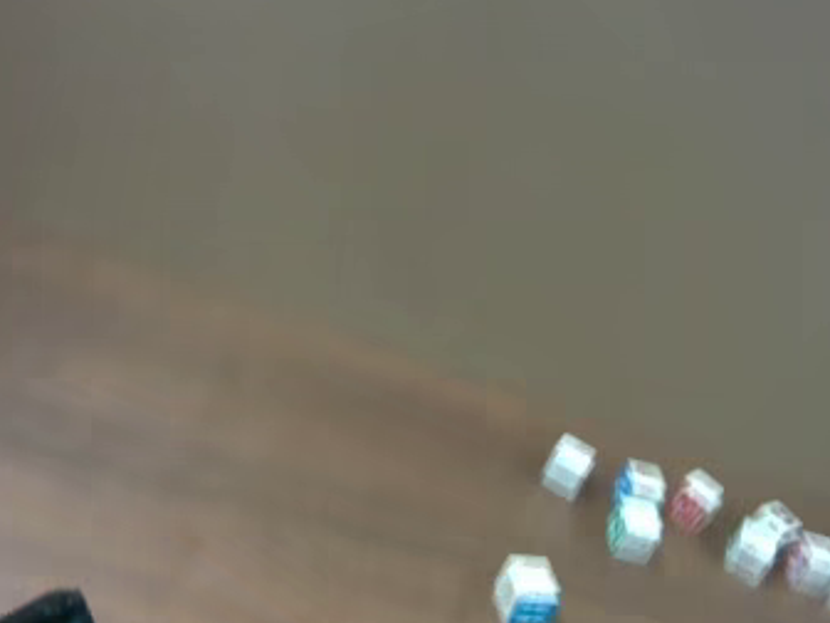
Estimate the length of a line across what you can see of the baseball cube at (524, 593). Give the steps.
Real span ≈ 4.2 cm
Edge pixels: (495, 593), (559, 593)
Apparent span = 559 - 495 = 64 px
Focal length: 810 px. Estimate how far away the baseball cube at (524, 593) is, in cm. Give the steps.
Depth = focal length · real span / apparent span = 810 · 4.2 / 64 = 53.2 cm
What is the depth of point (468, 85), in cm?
62.4
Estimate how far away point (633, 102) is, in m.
0.625
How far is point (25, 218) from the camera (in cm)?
69.0
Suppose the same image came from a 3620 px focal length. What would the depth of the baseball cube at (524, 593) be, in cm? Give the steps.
Depth = focal length · real span / apparent span = 3620 · 4.2 / 64 = 237.6 cm
